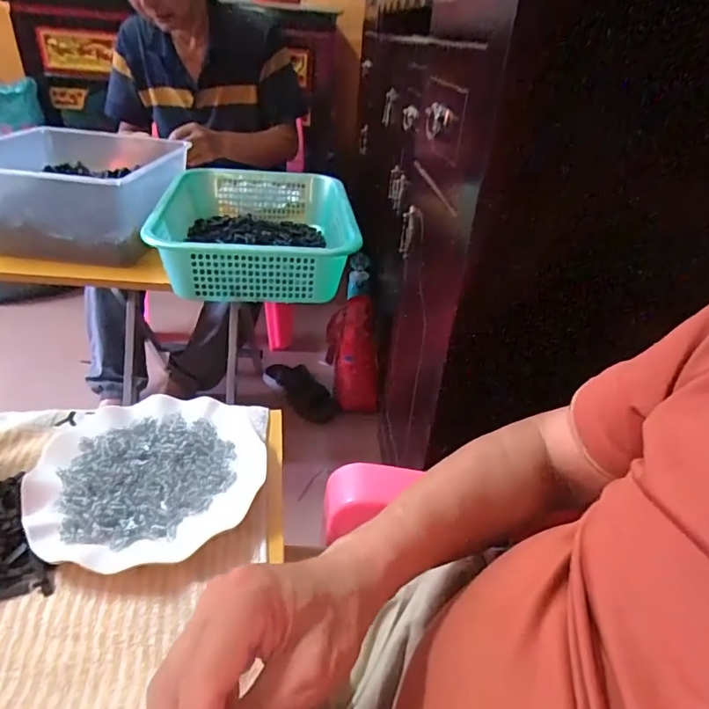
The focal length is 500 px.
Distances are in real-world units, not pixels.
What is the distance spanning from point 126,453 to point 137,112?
1202mm

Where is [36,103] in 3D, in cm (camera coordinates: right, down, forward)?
(-95.7, -75.6, 150.4)

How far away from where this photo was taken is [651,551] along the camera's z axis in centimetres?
24.6

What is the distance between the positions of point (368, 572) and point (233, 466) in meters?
0.198

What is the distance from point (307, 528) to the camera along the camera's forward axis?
1097 mm

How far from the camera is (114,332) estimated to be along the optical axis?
3.636 ft

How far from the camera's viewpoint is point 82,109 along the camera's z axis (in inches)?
61.20

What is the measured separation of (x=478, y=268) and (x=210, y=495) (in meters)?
0.381

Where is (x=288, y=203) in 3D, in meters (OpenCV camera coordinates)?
(-0.135, -0.307, 1.016)

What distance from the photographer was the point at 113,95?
133.6 centimetres

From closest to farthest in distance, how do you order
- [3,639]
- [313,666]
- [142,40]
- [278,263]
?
[313,666] < [3,639] < [278,263] < [142,40]

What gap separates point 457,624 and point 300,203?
882 millimetres

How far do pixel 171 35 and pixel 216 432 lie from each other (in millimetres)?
1056

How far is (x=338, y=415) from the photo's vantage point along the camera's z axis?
1393 mm

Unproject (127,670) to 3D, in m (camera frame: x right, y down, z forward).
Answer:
(-0.142, 0.197, 0.312)

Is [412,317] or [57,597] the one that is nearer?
[57,597]

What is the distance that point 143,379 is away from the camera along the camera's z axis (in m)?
1.206

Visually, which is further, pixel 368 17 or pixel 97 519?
pixel 368 17

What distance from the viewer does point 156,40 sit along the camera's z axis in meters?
1.129

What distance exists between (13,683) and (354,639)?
0.216m

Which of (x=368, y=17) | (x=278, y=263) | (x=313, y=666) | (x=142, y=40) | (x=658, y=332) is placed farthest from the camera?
(x=368, y=17)

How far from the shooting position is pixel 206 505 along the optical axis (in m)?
0.411

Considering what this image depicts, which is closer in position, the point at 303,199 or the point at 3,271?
the point at 3,271
